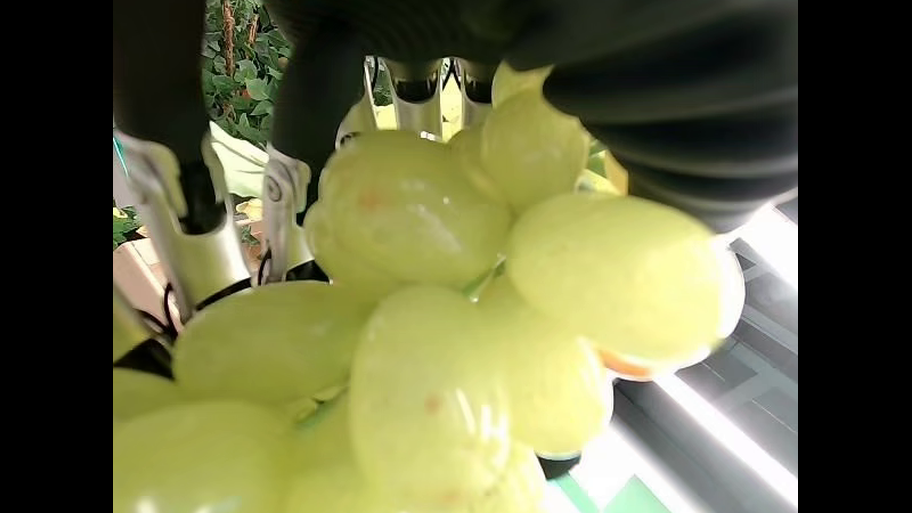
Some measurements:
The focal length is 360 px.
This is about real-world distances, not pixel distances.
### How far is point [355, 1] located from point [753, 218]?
9.2 cm.

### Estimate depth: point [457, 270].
5.9 cm.

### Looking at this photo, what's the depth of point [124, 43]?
7.5 cm.

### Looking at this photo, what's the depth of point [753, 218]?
5.9 cm.

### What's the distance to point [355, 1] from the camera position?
8.5 cm.

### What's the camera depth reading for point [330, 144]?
11.4 cm.

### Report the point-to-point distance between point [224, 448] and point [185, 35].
8.4 cm.

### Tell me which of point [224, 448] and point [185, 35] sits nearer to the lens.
Point [224, 448].

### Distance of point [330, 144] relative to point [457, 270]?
7.7 cm.

